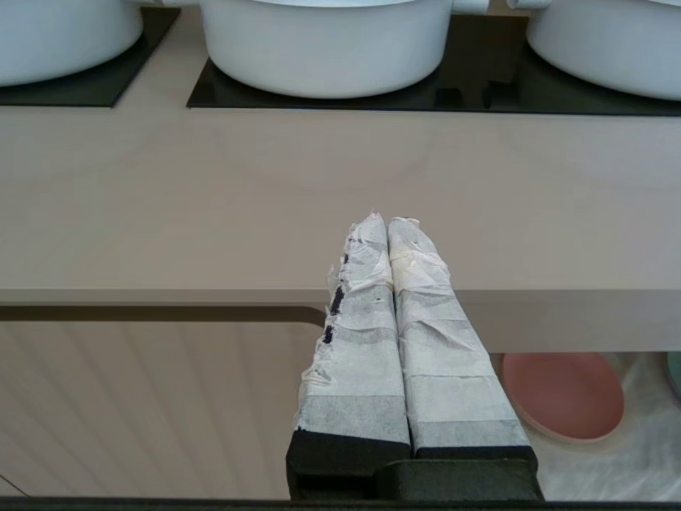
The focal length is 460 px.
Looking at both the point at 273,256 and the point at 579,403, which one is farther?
the point at 579,403

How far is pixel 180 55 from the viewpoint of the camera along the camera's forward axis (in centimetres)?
62.7

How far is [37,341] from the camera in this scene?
369mm

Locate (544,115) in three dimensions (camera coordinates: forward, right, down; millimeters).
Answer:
(533, 239, -164)

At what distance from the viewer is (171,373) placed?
0.40m

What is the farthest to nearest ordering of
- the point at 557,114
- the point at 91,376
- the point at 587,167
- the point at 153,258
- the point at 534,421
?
1. the point at 534,421
2. the point at 557,114
3. the point at 587,167
4. the point at 91,376
5. the point at 153,258

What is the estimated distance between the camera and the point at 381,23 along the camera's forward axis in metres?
0.48

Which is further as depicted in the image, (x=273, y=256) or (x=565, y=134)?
(x=565, y=134)

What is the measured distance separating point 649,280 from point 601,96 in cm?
32.5

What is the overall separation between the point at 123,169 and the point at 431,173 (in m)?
0.29

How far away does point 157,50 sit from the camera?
0.64 meters

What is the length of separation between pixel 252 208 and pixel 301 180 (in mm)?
58

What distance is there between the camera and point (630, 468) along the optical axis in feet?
2.22

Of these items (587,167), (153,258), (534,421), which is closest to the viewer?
(153,258)

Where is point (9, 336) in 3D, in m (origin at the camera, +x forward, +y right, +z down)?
(0.366, -0.264, 0.064)

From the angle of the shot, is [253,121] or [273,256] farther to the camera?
[253,121]

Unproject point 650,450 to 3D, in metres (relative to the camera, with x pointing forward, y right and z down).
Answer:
(0.686, 0.477, 0.300)

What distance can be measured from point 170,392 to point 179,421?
5.6 centimetres

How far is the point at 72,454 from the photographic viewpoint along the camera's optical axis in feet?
1.67

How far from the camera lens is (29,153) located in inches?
17.94

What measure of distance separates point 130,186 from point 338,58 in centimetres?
25.3

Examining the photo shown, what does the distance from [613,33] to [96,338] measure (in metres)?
0.64

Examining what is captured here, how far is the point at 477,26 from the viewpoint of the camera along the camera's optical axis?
0.74 meters
